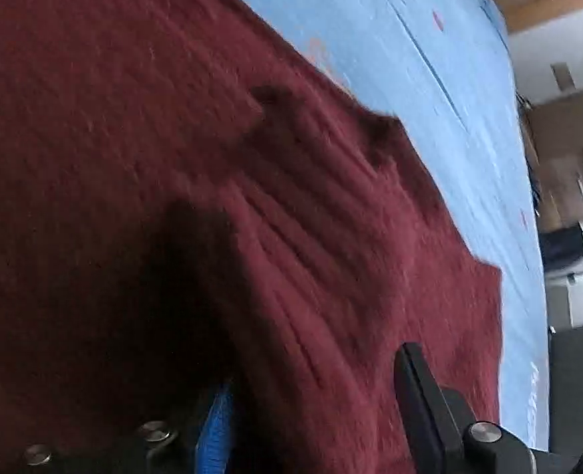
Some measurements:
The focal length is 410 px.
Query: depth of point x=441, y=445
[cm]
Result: About 7.0 cm.
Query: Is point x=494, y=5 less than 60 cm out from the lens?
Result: No.
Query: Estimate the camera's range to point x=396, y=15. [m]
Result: About 0.509 m.
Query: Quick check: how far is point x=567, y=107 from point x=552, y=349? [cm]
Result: About 123.5 cm.
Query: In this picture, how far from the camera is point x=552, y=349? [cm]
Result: About 100.4 cm.
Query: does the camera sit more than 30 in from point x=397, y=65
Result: No.
